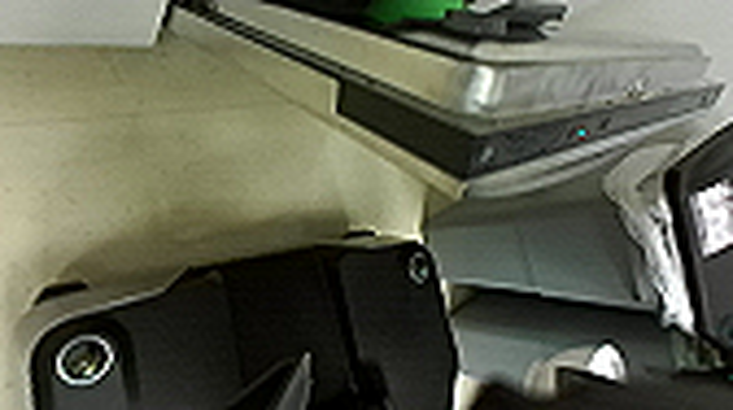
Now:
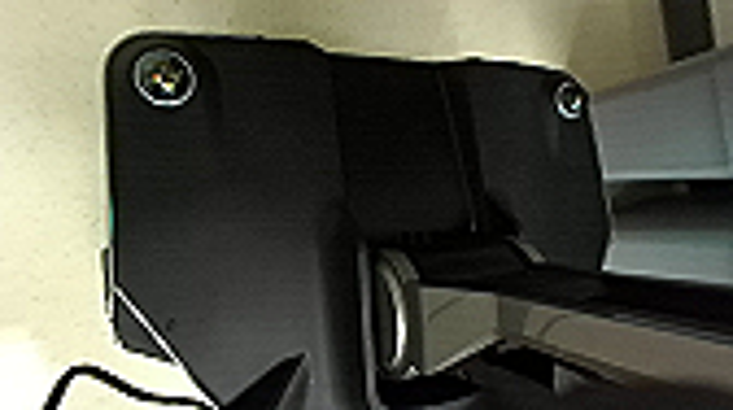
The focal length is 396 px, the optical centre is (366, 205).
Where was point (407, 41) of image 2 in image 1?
[294, 193]
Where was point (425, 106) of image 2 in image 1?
[309, 296]
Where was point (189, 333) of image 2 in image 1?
out of view
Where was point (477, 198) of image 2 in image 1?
[355, 369]
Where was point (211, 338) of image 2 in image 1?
out of view
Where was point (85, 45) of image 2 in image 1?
out of view
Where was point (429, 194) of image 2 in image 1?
[317, 373]
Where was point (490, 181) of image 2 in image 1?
[363, 354]
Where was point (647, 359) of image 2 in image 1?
out of view
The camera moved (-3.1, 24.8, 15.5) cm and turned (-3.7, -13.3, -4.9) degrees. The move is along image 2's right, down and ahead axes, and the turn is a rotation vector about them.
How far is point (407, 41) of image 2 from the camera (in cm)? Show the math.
Same point in image 1: (294, 193)
Lens distortion: small
Corrected for the turn = (294, 193) rotated by (3.7, 13.3, 4.9) degrees = (389, 165)
Parallax in y = 165 - 41 = 124 px
Pixels from centre = 165 - 205 = -40 px
Depth = (focal length * move down - pixels from centre * move ahead) / parallax = (396 * 24.8 - (-40) * 15.5) / 124 = (9820.8 - (-620)) / 124 = 10440.8 / 124 = 84.2 cm
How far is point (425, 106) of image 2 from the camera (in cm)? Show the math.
Same point in image 1: (309, 296)
Lens distortion: small
Corrected for the turn = (309, 296) rotated by (3.7, 13.3, 4.9) degrees = (395, 268)
Parallax in y = 268 - 106 = 162 px
Pixels from centre = 268 - 205 = 63 px
Depth = (focal length * move down - pixels from centre * move ahead) / parallax = (396 * 24.8 - 63 * 15.5) / 162 = (9820.8 - 976.5) / 162 = 8844.3 / 162 = 54.6 cm
